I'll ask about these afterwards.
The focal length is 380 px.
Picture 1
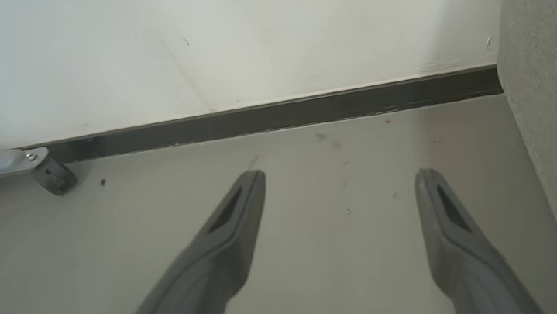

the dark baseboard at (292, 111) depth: 560 mm
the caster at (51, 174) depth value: 673 mm
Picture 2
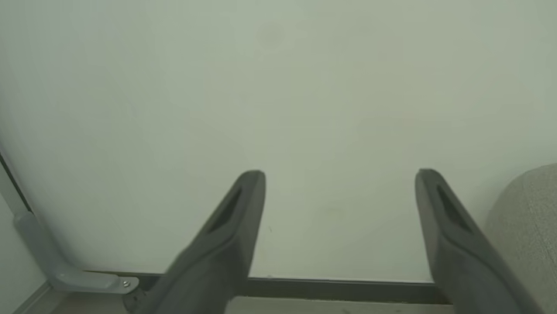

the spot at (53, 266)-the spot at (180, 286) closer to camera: The spot at (180, 286)
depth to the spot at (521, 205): 383 mm
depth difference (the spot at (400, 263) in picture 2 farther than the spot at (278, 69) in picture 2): 86 mm
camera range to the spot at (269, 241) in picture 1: 471 mm
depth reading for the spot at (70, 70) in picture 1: 583 mm
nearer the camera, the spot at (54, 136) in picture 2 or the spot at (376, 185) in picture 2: The spot at (376, 185) in picture 2
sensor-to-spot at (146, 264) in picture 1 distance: 525 mm
